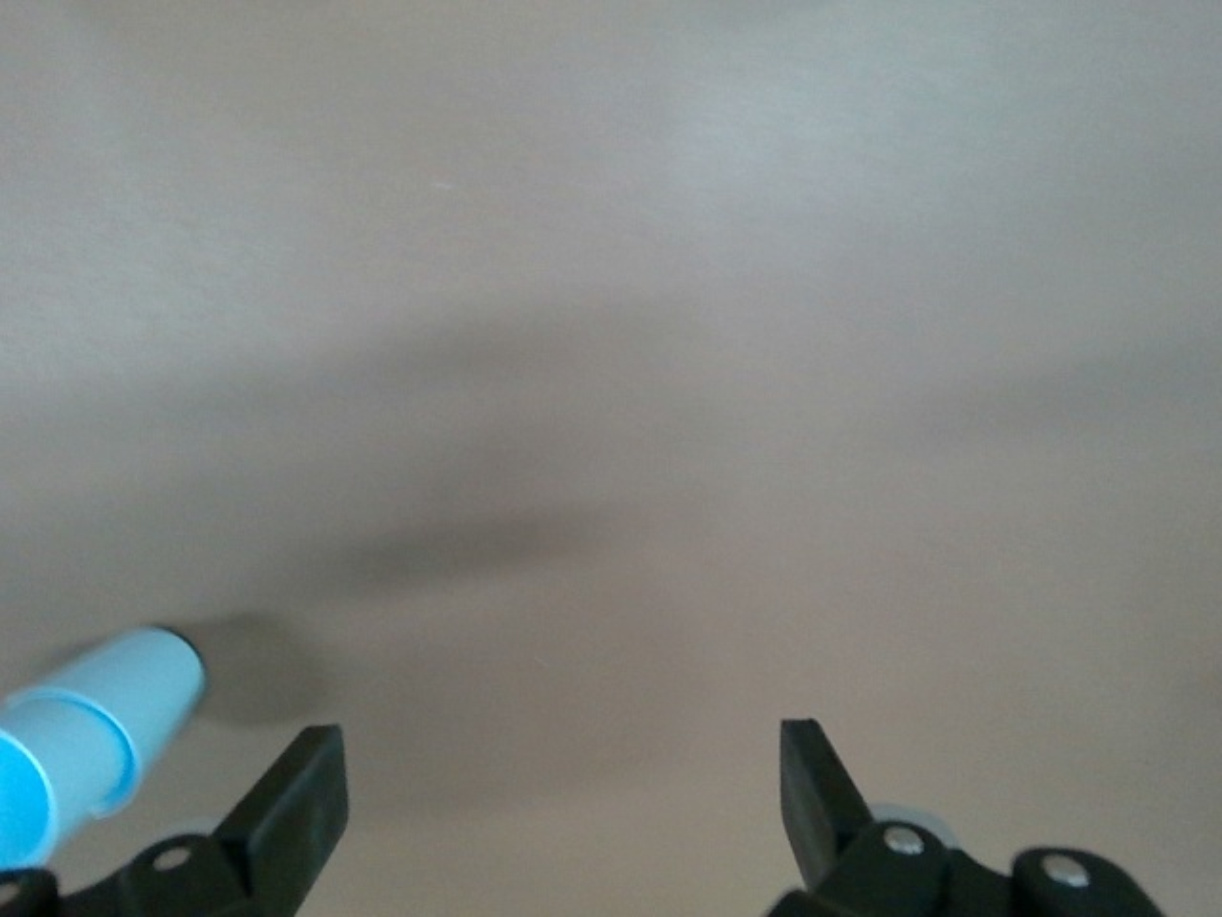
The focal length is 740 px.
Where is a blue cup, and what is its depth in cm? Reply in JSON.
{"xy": [86, 749], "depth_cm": 35.5}
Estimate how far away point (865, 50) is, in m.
0.350
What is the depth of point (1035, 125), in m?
0.358
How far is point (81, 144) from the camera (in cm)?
37.0
